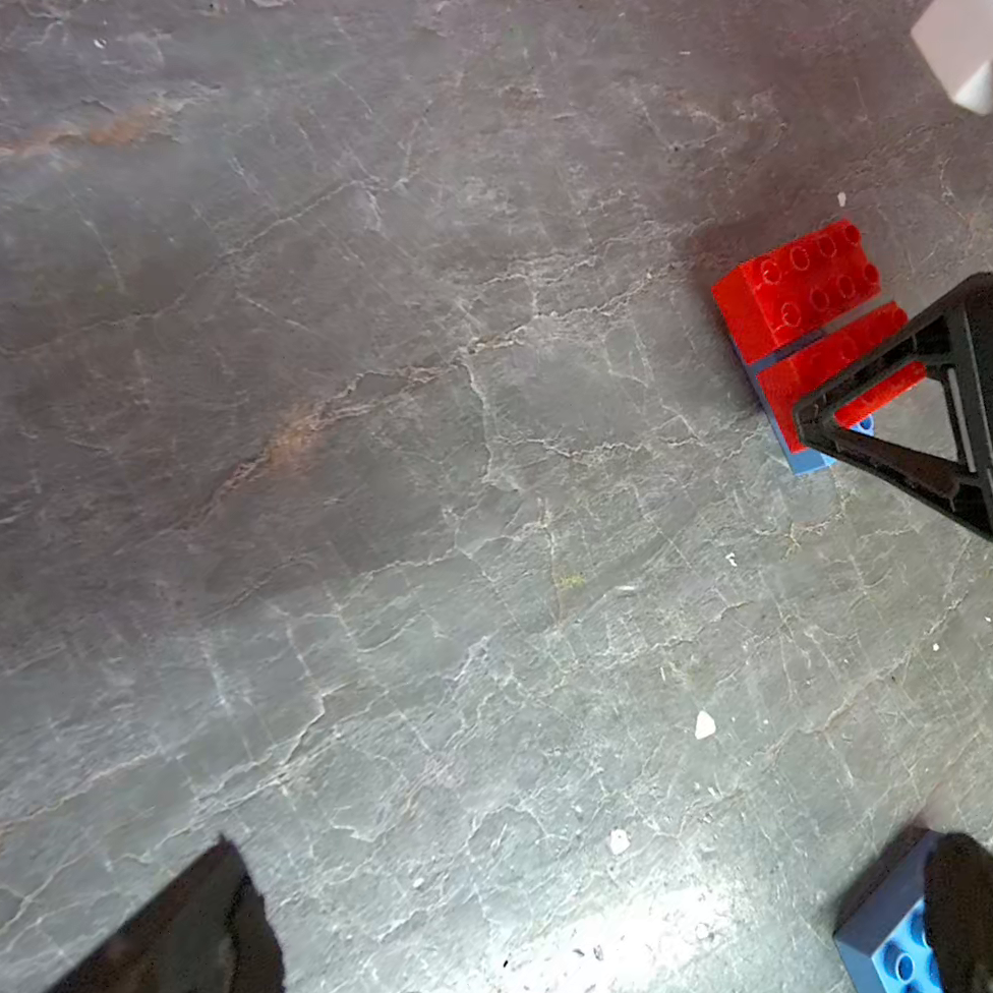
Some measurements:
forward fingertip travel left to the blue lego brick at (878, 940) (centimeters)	8.8
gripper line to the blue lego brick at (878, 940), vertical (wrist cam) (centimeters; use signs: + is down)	+16.1
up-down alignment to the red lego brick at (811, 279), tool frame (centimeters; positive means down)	-3.5
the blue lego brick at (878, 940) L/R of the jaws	right
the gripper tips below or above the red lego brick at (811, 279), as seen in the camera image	below
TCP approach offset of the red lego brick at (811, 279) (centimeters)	20.5
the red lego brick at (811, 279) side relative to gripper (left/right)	right
